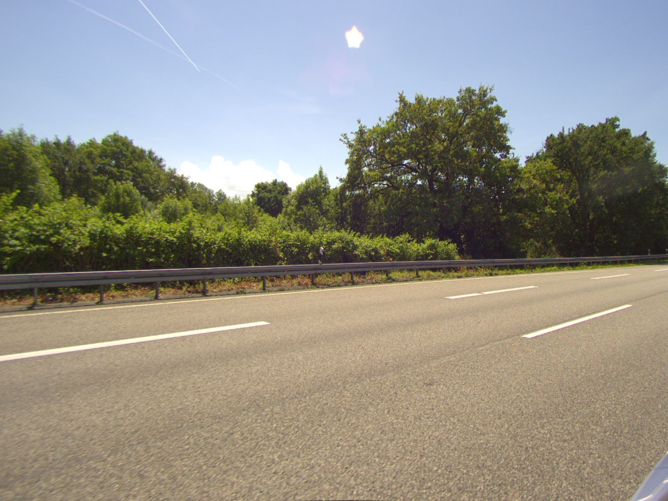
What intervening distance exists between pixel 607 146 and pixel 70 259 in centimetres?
5018

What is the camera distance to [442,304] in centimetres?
1019

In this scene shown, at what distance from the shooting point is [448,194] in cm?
3505

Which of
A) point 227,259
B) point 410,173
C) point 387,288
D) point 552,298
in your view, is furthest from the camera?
point 410,173

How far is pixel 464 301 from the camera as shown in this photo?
35.1ft

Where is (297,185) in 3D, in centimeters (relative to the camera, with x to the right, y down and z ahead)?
(-355, -602, 4022)

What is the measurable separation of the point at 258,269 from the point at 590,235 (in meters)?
46.6

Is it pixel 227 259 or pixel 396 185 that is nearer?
pixel 227 259

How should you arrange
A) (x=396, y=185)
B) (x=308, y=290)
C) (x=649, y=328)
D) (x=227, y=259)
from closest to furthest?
(x=649, y=328) → (x=308, y=290) → (x=227, y=259) → (x=396, y=185)

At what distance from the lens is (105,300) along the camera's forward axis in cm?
1063

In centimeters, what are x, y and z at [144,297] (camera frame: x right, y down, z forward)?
(-506, 120, 1129)

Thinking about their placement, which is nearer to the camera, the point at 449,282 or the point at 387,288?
the point at 387,288

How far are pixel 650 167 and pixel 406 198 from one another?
105 ft

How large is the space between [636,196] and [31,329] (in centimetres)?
5193

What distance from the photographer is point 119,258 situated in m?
12.8

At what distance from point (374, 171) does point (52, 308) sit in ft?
104

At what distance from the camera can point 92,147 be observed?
73872mm

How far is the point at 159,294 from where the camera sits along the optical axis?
39.0 ft

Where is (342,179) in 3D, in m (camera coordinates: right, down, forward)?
(0.81, -6.30, 37.97)

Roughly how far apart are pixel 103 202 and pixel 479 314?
23.8 meters

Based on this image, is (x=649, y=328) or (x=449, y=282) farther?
(x=449, y=282)

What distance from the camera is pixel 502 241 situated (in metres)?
31.4

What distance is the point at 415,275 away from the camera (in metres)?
18.2
